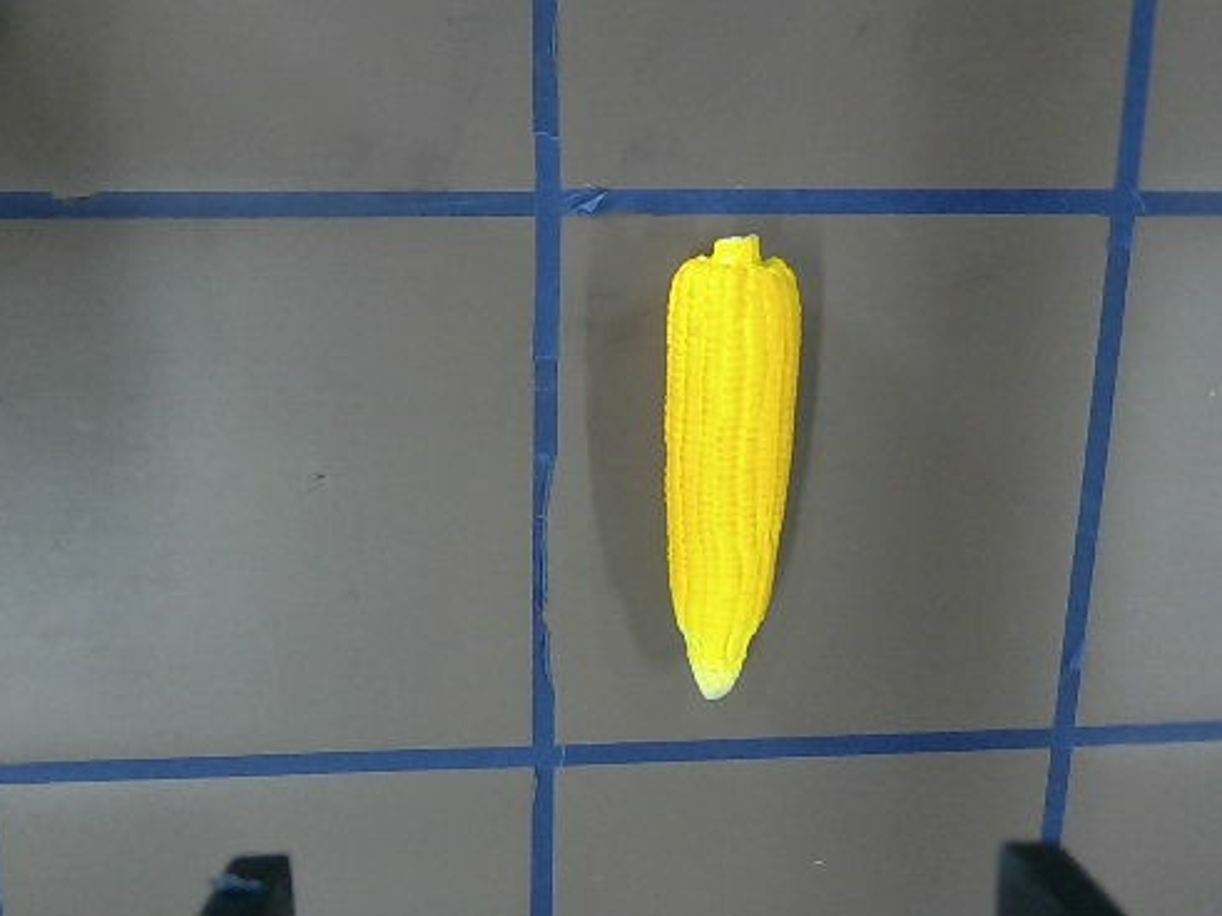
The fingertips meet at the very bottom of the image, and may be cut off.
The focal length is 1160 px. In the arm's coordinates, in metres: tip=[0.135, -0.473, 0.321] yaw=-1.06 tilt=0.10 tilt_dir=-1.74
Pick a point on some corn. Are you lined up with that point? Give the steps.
Corn: at (732, 299)
Going straight down, the gripper lands at: (527, 472)
Error right in the image ≈ 0.074 m
Error up in the image ≈ 0.069 m
Image right, in the arm's axes = (cos(yaw), sin(yaw)) = (cos(-1.06), sin(-1.06)) = (0.489, -0.872)
Image up, in the arm's axes = (-sin(yaw), cos(yaw)) = (0.872, 0.489)
Move = error right · image right + error up · image up = 0.074 · (0.489, -0.872) + 0.069 · (0.872, 0.489) = (0.096, -0.031) m
New position = tip + move = (0.135, -0.473) + (0.096, -0.031) = (0.231, -0.504) m
Distance to move = √(0.096² + (-0.031)²) = 0.101 m
Lined up (within 0.02 m)? 0.101 ≥ 0.02, so no
